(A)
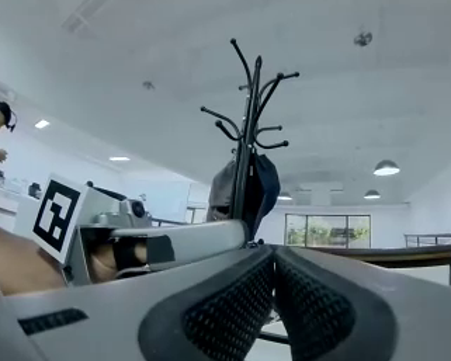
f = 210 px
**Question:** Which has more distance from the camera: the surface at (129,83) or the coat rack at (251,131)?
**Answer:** surface at (129,83)

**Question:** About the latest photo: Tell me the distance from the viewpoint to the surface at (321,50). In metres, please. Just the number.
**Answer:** 2.7

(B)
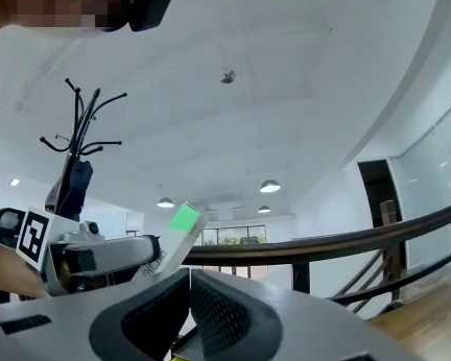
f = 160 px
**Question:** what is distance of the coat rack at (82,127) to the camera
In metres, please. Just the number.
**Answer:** 0.5

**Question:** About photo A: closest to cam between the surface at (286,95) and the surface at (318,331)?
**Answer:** surface at (318,331)

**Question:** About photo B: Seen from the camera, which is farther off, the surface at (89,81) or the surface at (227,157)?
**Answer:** surface at (227,157)

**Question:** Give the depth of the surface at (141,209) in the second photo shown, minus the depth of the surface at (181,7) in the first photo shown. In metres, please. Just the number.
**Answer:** 4.1

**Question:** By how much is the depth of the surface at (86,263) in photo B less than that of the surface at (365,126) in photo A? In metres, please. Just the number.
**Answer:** 4.0

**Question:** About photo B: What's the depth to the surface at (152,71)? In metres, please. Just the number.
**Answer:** 2.3

